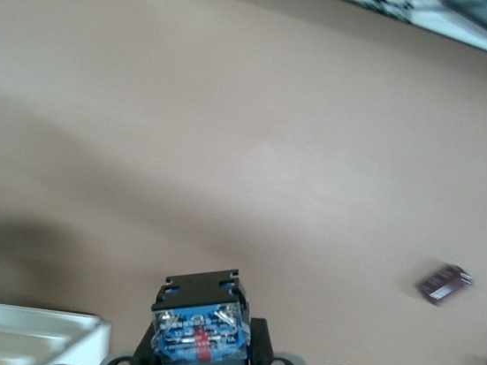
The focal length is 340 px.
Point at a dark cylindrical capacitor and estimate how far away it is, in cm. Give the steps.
Pixel: (448, 280)
Endpoints: (438, 271), (452, 295)
Span in pixels = sqrt((452 - 438)**2 + (295 - 271)**2) = 28 px
Real span ~ 3.4 cm
Distance from the camera = focal length * real span / span in pixels = 340 * 3.4 / 28 = 41.3 cm
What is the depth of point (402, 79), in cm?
43.3
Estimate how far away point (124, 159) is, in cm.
47.3
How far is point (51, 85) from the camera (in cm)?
47.8
